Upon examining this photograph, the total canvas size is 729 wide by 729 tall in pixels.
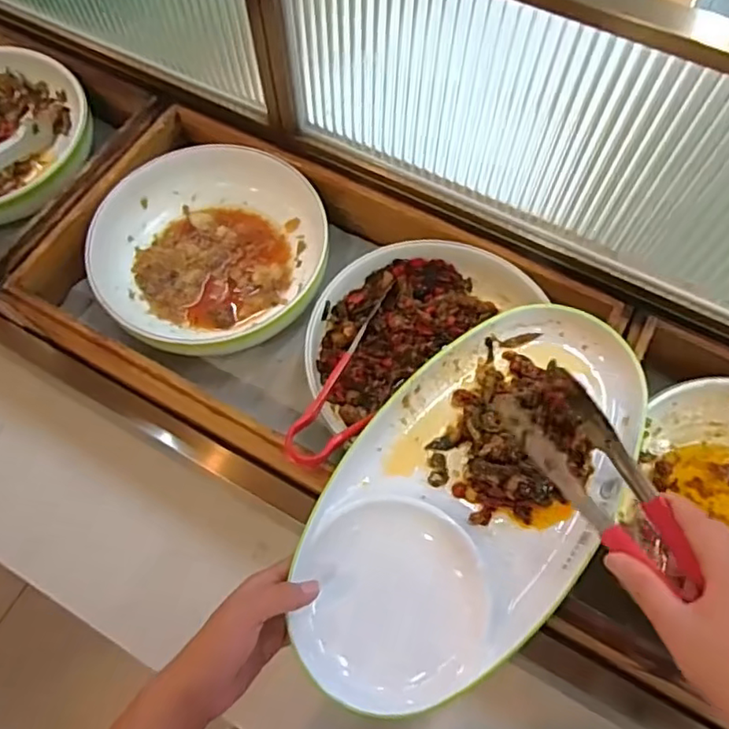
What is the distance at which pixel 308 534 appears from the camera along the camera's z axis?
467mm

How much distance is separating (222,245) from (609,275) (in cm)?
41.4

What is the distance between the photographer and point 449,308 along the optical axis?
0.612 m

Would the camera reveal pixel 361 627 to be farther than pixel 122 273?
No

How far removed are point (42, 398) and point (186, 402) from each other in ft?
1.216

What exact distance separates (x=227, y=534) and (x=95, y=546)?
14.7 cm

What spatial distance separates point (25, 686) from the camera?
4.523 ft

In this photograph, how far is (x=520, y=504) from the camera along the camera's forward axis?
1.603 ft

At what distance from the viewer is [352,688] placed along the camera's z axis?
1.396ft

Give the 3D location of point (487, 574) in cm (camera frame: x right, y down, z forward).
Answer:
(9.5, 16.2, 46.2)

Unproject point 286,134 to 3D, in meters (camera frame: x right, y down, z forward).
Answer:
(-0.084, -0.251, 0.652)

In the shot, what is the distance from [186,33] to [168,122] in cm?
37.3

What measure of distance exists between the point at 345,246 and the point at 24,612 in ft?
4.035

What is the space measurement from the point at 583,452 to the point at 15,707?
1497 mm

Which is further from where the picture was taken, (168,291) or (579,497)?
(168,291)

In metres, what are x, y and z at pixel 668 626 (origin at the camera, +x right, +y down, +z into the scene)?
(0.184, 0.159, 0.363)

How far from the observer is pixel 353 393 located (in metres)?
0.585

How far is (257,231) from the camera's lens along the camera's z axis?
0.686m

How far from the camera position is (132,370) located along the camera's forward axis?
0.562 meters

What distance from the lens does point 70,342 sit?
0.593 m

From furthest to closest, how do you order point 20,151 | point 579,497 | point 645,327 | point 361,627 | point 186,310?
point 20,151 → point 186,310 → point 645,327 → point 361,627 → point 579,497

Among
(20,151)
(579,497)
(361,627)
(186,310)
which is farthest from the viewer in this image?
(20,151)

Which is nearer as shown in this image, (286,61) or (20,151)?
(286,61)
